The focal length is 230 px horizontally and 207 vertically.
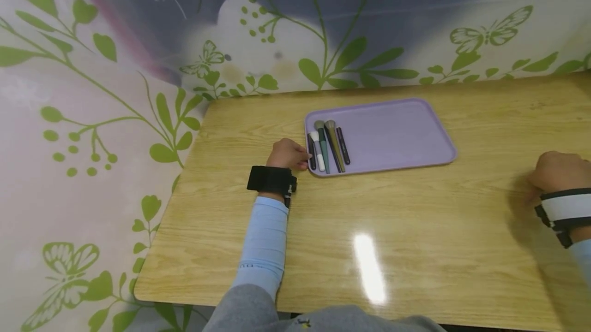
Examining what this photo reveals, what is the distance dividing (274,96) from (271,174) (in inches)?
15.25

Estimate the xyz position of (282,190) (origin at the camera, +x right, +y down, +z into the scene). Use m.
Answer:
(-0.023, 0.048, 0.415)

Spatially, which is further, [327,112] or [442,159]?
[327,112]

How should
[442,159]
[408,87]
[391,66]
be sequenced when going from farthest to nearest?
1. [408,87]
2. [391,66]
3. [442,159]

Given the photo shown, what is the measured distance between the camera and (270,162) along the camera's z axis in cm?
43.5

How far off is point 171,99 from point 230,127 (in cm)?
15.8

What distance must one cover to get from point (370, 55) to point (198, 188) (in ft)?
1.686

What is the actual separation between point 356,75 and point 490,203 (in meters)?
0.409

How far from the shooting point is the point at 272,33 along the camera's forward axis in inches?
19.50

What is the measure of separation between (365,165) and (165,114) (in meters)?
0.456

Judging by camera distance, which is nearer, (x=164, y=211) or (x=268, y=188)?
(x=268, y=188)

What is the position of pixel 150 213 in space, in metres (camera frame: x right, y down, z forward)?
(-0.292, 0.107, 0.470)

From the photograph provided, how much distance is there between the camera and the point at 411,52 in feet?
1.633

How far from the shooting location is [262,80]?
2.067 ft

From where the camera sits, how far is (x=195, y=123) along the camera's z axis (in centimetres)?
64.0

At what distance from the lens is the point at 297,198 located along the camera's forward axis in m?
0.485

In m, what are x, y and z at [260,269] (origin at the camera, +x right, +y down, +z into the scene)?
(-0.052, 0.173, 0.349)

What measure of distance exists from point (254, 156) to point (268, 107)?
19.8 centimetres

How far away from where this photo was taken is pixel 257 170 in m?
0.412

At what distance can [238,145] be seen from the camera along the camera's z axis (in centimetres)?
60.0

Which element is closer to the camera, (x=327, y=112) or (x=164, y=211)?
(x=164, y=211)

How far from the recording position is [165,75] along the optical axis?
0.576m

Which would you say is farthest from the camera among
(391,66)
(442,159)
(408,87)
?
(408,87)
